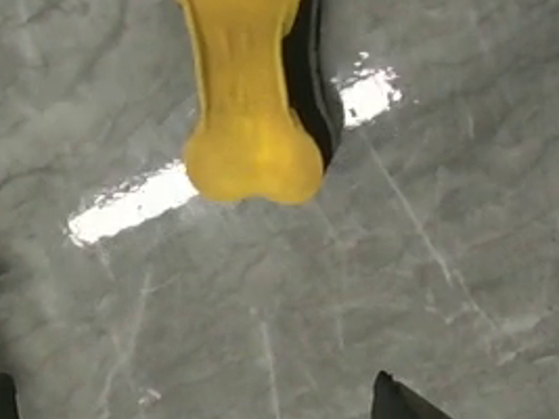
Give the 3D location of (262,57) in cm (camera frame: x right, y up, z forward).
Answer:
(-0.4, 3.6, 20.1)

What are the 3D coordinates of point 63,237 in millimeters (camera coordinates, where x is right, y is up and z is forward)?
(-70, -9, 262)

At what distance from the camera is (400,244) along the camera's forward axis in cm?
23.7

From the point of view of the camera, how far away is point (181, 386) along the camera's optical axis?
11.04 inches

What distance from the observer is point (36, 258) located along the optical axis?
269mm

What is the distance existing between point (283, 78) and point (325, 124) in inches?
0.87

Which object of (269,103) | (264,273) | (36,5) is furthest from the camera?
(264,273)

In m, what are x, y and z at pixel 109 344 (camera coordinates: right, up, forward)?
(-0.059, -0.047, 0.279)

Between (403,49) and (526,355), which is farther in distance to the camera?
(526,355)

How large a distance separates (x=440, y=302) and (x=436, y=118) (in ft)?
0.186

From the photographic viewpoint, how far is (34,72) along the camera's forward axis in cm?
23.7

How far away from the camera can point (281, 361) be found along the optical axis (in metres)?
0.266

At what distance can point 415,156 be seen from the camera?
224 mm

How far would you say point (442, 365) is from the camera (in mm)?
253

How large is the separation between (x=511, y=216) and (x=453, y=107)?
35 millimetres

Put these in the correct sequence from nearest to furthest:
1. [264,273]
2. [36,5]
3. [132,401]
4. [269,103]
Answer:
[269,103]
[36,5]
[264,273]
[132,401]

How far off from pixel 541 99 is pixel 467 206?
0.034 metres

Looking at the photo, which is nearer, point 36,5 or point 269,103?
point 269,103

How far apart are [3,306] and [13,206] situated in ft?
0.139

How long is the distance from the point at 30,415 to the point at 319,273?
0.136m

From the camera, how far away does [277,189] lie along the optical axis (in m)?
0.216

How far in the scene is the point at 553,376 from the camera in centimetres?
24.6

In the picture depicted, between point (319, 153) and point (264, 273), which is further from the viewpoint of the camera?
point (264, 273)
